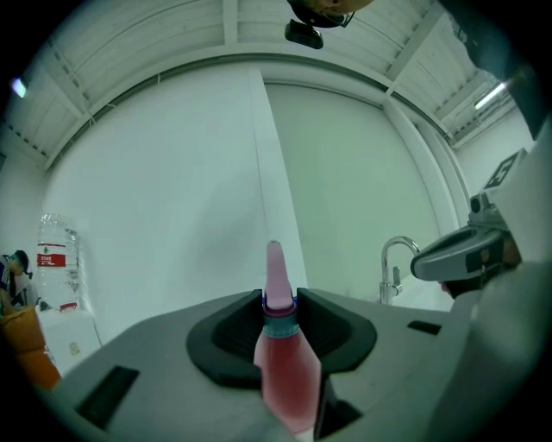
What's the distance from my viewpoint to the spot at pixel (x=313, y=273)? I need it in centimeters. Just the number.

50.8

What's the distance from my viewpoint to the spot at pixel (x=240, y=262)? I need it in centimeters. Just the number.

35.3

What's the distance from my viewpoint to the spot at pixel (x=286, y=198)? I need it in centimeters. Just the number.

41.5

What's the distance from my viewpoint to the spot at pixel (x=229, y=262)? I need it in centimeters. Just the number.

34.9

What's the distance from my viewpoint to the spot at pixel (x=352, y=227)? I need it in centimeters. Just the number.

59.3

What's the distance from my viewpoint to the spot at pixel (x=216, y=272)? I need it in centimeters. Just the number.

33.8

